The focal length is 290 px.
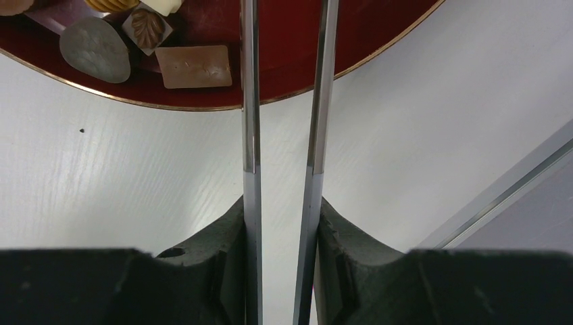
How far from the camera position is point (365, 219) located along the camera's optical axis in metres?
0.238

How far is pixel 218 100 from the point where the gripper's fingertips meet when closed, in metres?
0.060

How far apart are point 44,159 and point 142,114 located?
85mm

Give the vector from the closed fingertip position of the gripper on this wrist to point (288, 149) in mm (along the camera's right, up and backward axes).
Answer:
(4, 26, -51)

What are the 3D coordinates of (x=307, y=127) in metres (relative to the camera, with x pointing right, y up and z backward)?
(0.015, 0.023, -0.191)

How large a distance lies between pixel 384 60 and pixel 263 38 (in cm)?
7.0

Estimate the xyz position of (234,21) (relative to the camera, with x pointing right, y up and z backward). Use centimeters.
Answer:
(-2.6, 7.3, -15.0)

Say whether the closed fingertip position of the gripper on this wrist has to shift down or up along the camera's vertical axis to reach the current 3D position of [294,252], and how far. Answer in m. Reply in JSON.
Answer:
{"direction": "down", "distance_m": 0.063}

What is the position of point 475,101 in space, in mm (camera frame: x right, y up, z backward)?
(119, 39, -181)

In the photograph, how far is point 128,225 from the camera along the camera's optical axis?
240mm

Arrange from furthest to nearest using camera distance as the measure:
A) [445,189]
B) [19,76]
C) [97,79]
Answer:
[445,189] > [19,76] > [97,79]

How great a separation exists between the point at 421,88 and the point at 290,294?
22.8 centimetres

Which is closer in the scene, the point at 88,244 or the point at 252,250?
the point at 252,250

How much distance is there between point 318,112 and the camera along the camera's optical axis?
94 mm

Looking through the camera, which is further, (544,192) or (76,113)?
(544,192)

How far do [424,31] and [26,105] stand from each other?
24.1 centimetres

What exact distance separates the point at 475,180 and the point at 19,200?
34.9 centimetres

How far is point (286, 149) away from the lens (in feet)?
0.656

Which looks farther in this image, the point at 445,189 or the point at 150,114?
the point at 445,189

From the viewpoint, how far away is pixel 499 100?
181 millimetres

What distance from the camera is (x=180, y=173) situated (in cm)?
21.1

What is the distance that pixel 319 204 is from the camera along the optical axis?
10.0 cm

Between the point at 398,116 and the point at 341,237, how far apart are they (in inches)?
4.95

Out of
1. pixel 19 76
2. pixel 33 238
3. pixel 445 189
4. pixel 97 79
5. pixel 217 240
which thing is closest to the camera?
pixel 217 240

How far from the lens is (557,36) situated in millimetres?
160

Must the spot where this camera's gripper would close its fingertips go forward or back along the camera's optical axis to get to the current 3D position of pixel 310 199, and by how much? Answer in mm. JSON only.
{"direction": "back", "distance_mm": 50}

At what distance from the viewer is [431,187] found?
220mm
